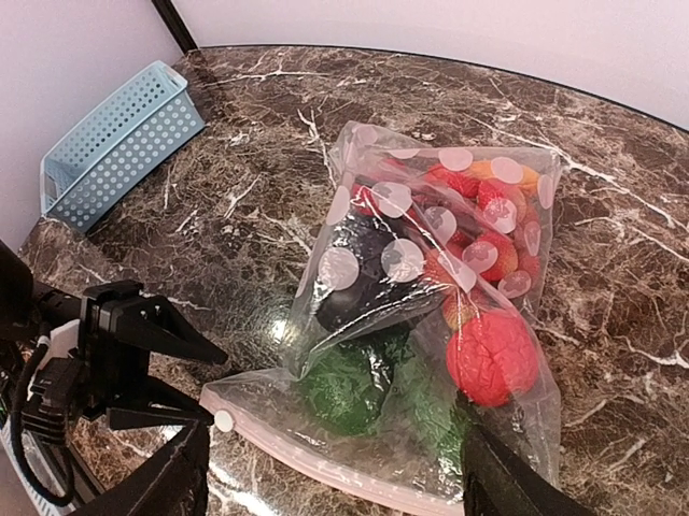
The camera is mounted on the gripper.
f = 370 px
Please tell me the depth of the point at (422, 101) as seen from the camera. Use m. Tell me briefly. I'd say 0.437 m.
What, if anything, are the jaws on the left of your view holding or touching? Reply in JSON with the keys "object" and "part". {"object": "clear plastic bag", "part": "zip edge near the white slider"}
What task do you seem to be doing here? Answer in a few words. Opening or closing a zip bag
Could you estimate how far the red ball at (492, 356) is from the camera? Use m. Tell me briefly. Looks like 0.203 m.
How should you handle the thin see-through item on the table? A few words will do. Grip its edge gently, avoid tearing
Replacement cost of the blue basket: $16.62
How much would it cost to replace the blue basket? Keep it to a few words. $16.62
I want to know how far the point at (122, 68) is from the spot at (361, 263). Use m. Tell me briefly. ~0.809 m
